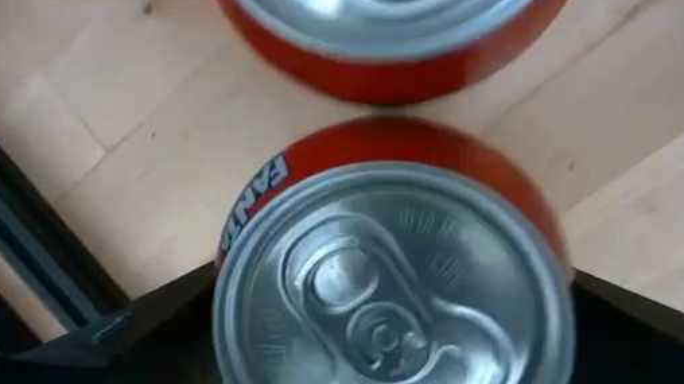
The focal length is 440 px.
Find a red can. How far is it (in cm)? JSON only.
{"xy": [396, 305], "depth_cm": 7.3}
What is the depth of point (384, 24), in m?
0.061
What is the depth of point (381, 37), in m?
0.062
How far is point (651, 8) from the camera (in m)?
0.162
